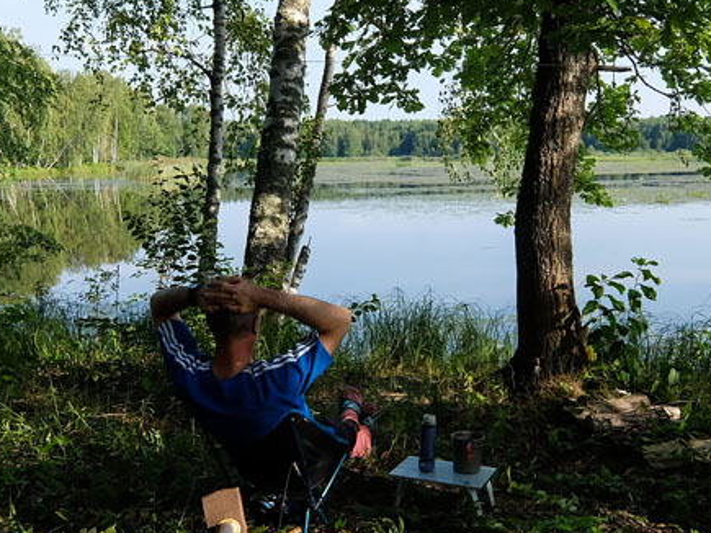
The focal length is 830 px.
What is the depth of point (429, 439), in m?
4.266
